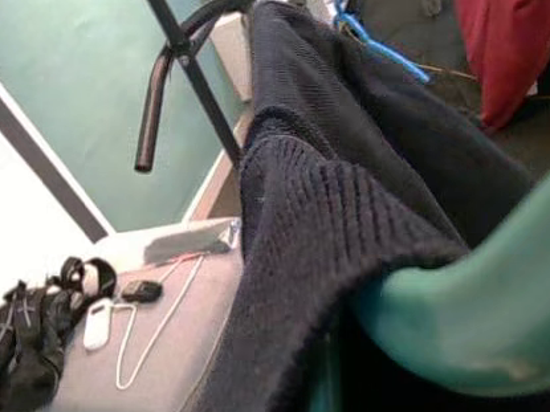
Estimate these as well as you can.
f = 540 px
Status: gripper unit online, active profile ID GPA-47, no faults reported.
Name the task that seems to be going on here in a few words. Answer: Handling a dark knit garment
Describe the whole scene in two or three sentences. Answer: A dark ribbed knit garment stretches across the middle of the view, with a smooth green gripper finger at its edge on the right. To the left, a light grey padded surface holds a white fob-like object with a cord and some black strappy items. Behind them are a pale green wall and a black bar with a curved handle, and something red is at the upper right.
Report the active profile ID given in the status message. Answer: GPA-47
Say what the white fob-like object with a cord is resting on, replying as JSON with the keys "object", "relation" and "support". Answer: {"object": "white fob-like object with a cord", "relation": "on", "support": "light grey padded surface"}
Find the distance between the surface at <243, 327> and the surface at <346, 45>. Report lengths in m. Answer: 0.17
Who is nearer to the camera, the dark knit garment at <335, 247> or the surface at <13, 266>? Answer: dark knit garment at <335, 247>
